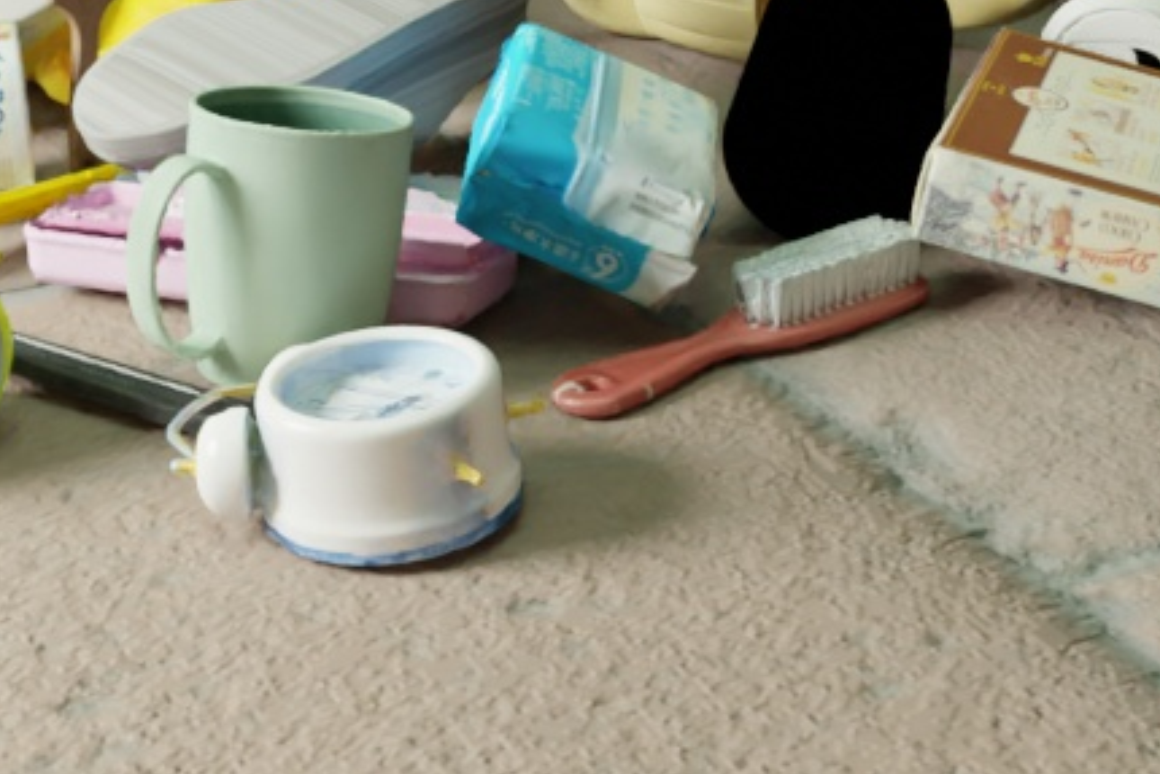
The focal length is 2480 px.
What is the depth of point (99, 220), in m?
1.016
